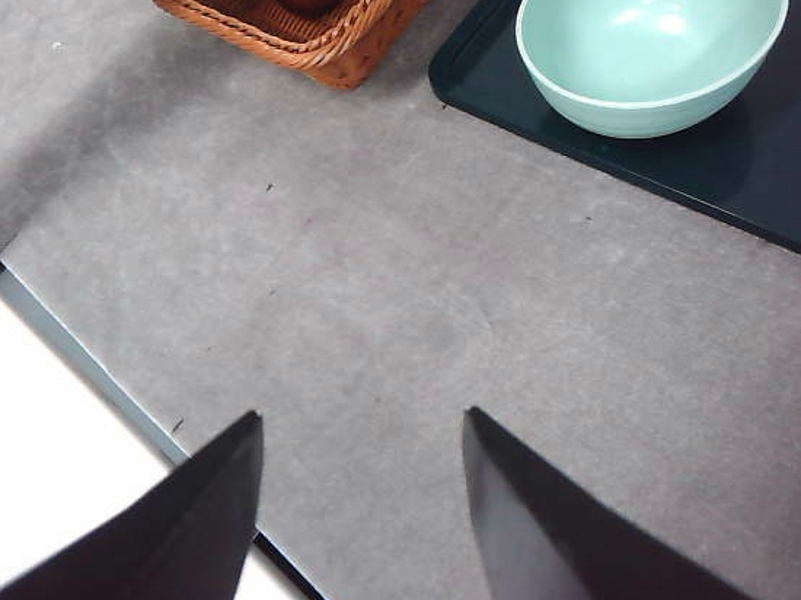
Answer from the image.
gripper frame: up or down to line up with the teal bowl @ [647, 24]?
Move the gripper up.

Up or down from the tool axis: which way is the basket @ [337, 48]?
Go up.

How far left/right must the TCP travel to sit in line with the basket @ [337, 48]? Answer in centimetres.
1.3 centimetres to the left, more or less.

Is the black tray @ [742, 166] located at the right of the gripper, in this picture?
yes

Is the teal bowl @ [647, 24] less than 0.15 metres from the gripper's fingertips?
no

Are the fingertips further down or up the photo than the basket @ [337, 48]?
The fingertips are further down in the photo.

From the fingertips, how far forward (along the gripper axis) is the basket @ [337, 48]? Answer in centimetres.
28.9 centimetres in the pointing direction.

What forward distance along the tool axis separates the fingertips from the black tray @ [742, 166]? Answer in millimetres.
217 millimetres or so.

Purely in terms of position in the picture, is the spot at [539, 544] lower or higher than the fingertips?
The spot at [539, 544] is lower in the picture.

